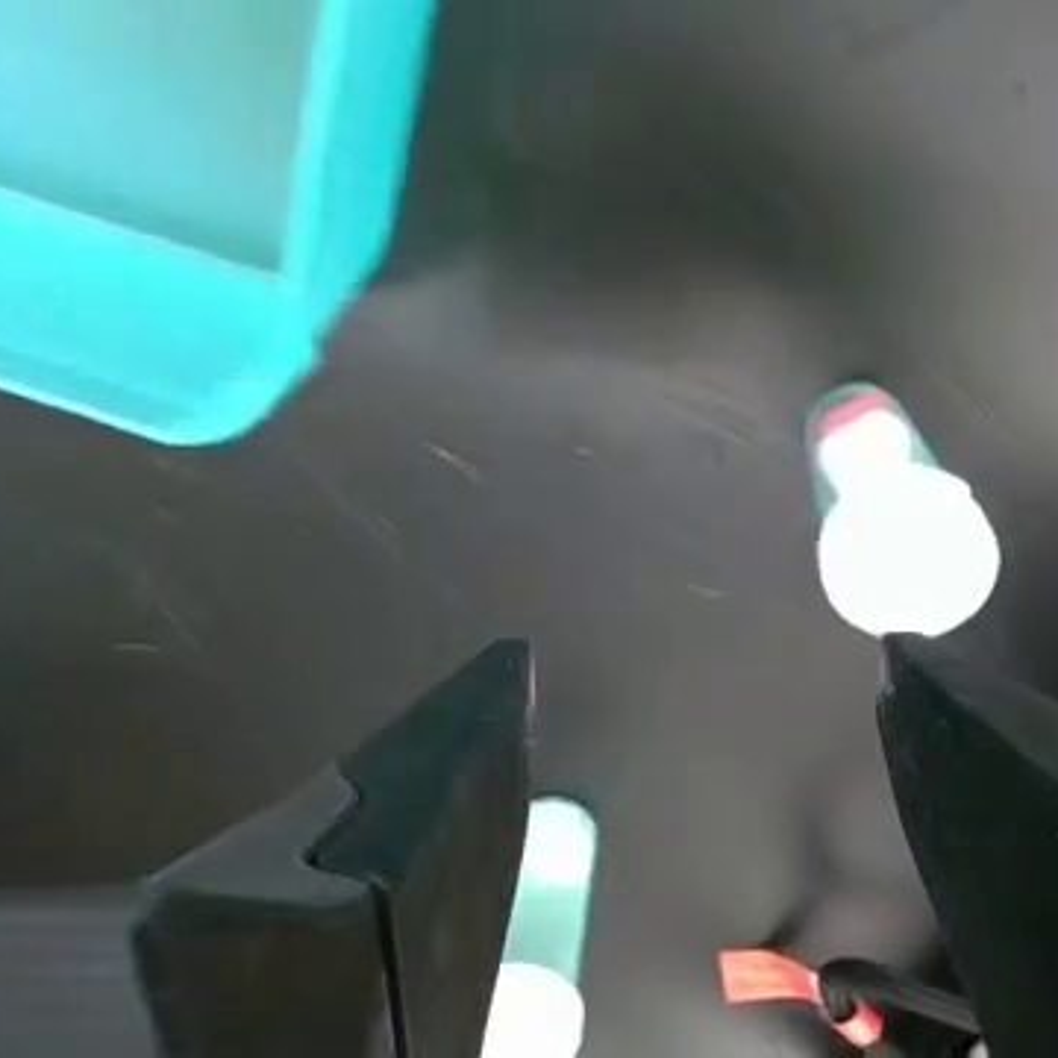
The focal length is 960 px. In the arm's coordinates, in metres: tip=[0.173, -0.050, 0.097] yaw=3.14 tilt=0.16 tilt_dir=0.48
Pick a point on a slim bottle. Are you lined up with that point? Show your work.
Slim bottle: pixel (903, 530)
Spot straight below the gripper: (756, 408)
Error right in the image: about 0.025 m
Error up in the image: about 0.000 m
Image right, in the arm's axes = (cos(yaw), sin(yaw)) = (cos(3.14), sin(3.14)) = (-1.000, 0.002)
Image up, in the arm's axes = (-sin(yaw), cos(yaw)) = (-0.002, -1.000)
Move = error right * image right + error up * image up = 0.025 * (-1.000, 0.002) + 0.000 * (-0.002, -1.000) = (-0.025, 0.000) m
Goal = tip + move = (0.173, -0.050) + (-0.025, 0.000) = (0.148, -0.050) m
Distance to move = sqrt((-0.025)^2 + 0.000^2) = 0.025 m
Lined up (within 0.02 m)? 0.025 >= 0.02, so no
